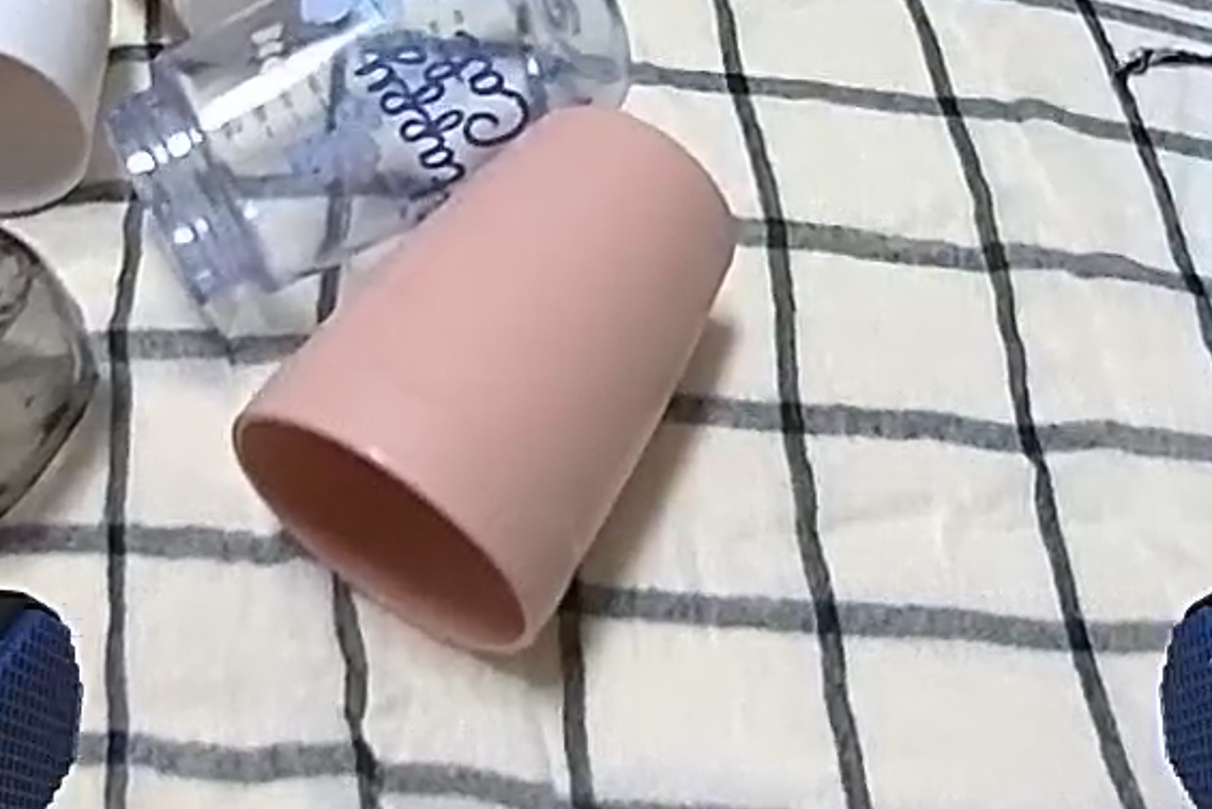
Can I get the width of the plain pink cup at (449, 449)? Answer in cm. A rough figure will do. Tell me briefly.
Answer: Measured across, the plain pink cup at (449, 449) comes to 7 cm.
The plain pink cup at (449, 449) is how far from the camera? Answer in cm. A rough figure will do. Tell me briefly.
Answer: The camera sees the plain pink cup at (449, 449) at a depth of 24 cm.
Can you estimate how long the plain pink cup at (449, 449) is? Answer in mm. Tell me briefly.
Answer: The longest visible dimension of the plain pink cup at (449, 449) is 124 mm.
